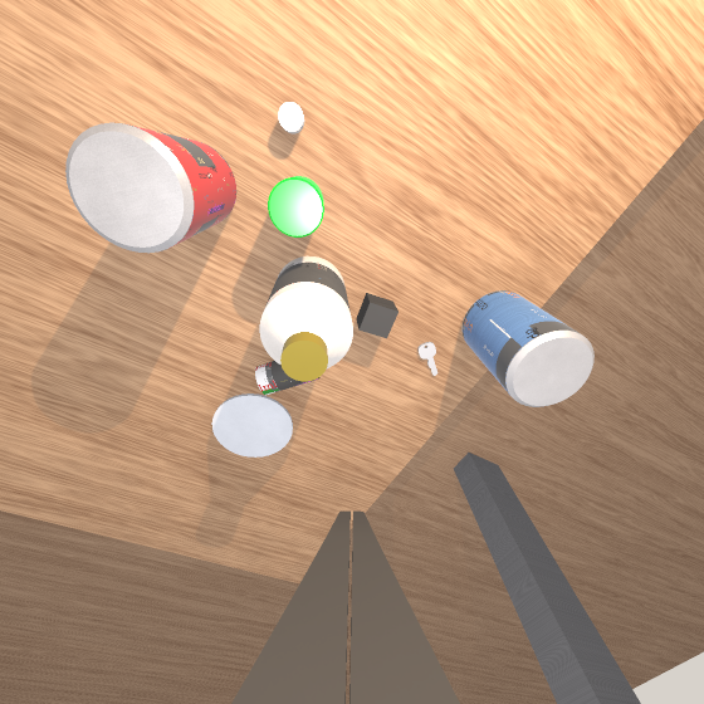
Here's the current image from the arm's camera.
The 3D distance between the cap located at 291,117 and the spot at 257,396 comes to 27.4 cm.
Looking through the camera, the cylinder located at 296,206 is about 25.2 cm away.
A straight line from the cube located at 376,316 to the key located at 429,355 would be 9.4 cm long.
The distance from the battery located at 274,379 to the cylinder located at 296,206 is 17.4 cm.
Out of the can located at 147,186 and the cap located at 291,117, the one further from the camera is the cap.
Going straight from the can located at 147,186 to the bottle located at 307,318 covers 11.5 cm.
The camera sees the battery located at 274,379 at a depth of 35.6 cm.
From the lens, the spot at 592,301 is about 131.7 cm away.
